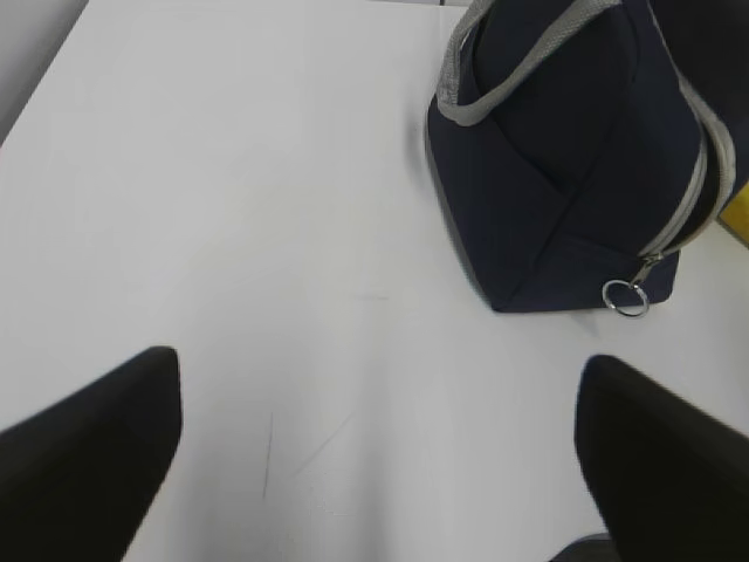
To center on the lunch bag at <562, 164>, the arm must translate right.
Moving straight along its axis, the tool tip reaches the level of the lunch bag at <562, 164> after 9 inches.
